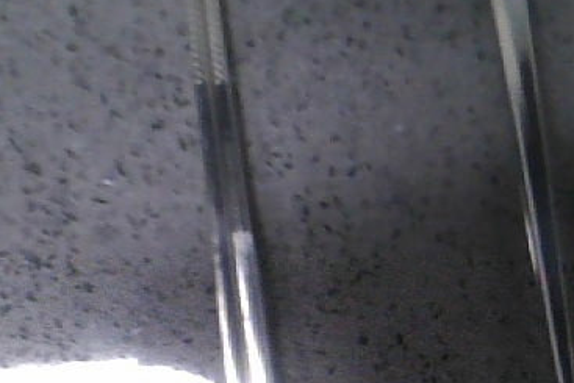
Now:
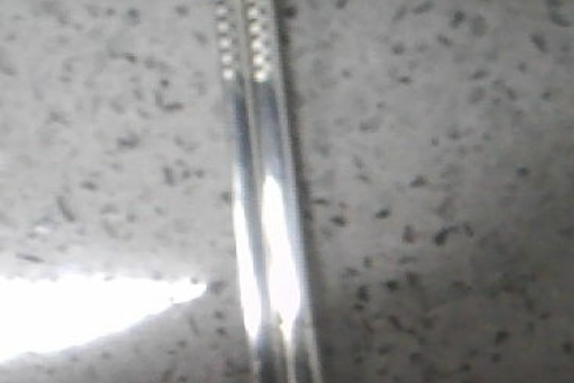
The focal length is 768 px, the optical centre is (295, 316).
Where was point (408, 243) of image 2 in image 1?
[332, 176]
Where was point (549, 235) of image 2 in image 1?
[418, 166]
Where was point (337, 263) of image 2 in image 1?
[288, 192]
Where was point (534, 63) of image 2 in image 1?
[397, 64]
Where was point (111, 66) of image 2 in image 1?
[147, 81]
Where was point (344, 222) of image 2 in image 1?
[291, 166]
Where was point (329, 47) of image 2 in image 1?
[275, 62]
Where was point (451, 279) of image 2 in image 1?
[360, 198]
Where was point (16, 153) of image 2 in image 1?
[91, 136]
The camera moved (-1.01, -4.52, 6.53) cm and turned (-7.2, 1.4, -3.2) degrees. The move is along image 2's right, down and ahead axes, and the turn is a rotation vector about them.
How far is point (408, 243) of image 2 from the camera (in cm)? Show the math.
Match in image 1: (332, 176)
Lens distortion: small
With the camera's turn undone = (332, 176) rotated by (7.2, -1.4, 3.2) degrees = (325, 75)
Disparity in y = 75 − 243 = -168 px
Pixels from centre = 75 − 316 = -241 px
Depth = (focal length × move down − pixels from centre × move ahead) / disparity = (768 × (-4.52) − (-241) × 6.53) / (-168) = (-3471.36 − (-1573.73)) / (-168) = -1897.63 / (-168) = 11.3 cm
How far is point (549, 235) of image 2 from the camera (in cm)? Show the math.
Match in image 1: (418, 166)
Lens distortion: small
With the camera's turn undone = (418, 166) rotated by (7.2, -1.4, 3.2) degrees = (414, 70)
Disparity in y = 70 − 235 = -165 px
Pixels from centre = 70 − 316 = -246 px
Depth = (focal length × move down − pixels from centre × move ahead) / disparity = (768 × (-4.52) − (-246) × 6.53) / (-165) = (-3471.36 − (-1606.38)) / (-165) = -1864.98 / (-165) = 11.3 cm
